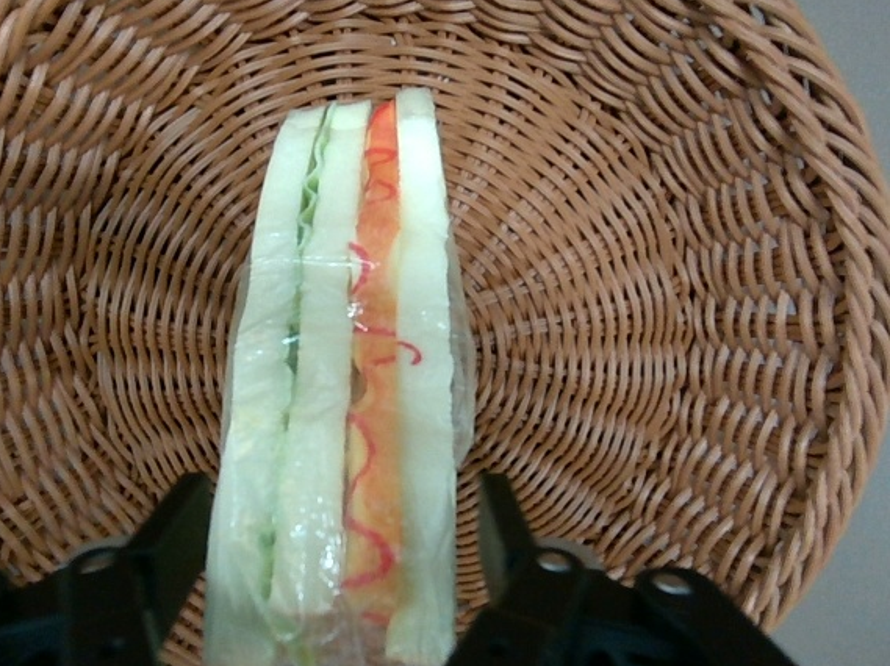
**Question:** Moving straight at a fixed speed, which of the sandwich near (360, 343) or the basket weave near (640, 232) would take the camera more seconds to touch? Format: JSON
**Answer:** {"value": "the basket weave"}

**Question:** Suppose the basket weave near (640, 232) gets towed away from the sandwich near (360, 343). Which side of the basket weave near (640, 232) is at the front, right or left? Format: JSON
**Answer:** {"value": "right"}

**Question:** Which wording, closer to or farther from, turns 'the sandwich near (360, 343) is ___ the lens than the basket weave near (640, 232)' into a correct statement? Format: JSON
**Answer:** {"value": "closer to"}

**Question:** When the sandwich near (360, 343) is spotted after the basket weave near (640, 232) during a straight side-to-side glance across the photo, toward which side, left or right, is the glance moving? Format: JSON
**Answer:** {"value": "left"}

